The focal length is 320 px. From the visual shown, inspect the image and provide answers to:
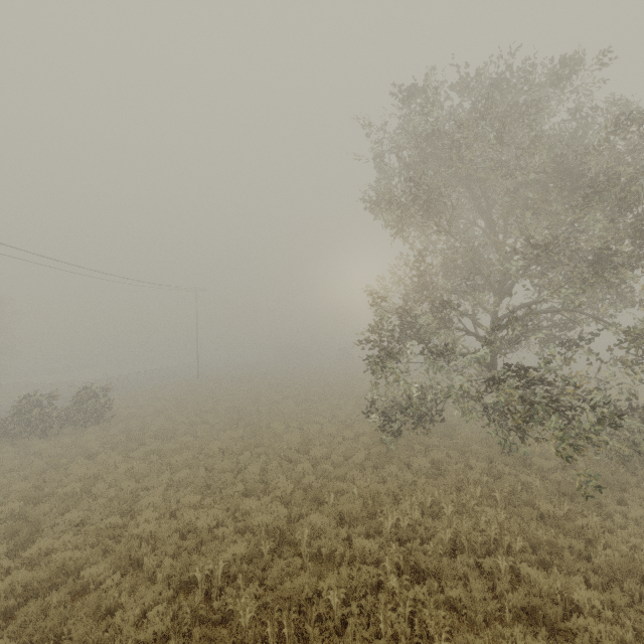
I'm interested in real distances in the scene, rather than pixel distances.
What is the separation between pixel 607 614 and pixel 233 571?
23.5 feet

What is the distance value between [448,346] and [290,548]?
7350mm

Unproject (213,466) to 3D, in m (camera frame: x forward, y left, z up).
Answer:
(13.17, 4.42, -5.91)

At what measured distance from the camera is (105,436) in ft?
59.2

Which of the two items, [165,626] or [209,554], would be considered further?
[209,554]

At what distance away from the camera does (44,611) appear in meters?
6.55

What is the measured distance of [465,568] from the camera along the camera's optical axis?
6996mm

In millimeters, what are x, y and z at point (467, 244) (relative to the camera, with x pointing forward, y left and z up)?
(13789, -6227, 3340)

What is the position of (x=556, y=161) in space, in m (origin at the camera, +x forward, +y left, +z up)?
(10.02, -7.31, 5.00)

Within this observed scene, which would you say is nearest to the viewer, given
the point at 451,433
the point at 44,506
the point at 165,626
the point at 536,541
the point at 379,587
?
the point at 165,626

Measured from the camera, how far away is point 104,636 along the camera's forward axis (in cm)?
573

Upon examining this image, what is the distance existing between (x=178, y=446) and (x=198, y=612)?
442 inches

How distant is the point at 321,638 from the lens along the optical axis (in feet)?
17.6

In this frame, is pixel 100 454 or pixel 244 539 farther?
pixel 100 454

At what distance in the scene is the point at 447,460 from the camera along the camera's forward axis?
1224cm

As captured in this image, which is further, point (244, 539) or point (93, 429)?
point (93, 429)

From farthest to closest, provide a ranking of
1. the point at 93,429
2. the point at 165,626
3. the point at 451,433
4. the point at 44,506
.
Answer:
the point at 93,429 > the point at 451,433 > the point at 44,506 > the point at 165,626

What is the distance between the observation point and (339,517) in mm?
9398

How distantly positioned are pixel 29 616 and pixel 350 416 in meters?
15.8

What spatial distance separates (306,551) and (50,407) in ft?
64.7

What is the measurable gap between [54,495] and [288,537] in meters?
9.11
